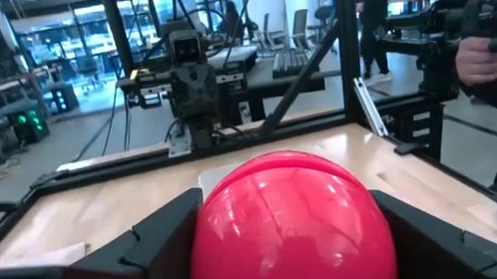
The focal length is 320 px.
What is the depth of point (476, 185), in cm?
45.8
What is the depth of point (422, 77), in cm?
84.4
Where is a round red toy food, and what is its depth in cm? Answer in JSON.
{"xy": [293, 264], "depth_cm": 6.9}
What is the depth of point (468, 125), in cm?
267.5
